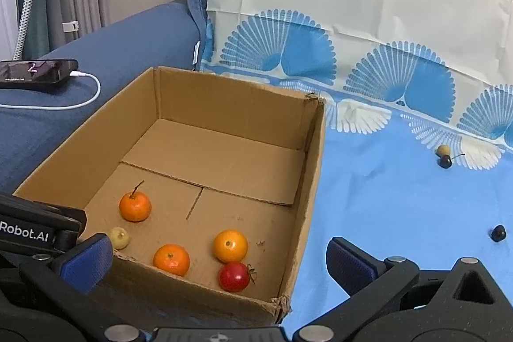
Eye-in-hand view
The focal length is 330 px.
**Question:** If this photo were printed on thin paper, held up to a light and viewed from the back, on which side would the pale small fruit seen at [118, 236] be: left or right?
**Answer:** right

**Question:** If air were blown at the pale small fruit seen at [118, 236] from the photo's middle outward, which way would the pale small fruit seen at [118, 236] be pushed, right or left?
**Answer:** left

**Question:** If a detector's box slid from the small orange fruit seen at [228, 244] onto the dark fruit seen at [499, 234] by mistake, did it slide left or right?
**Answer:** right

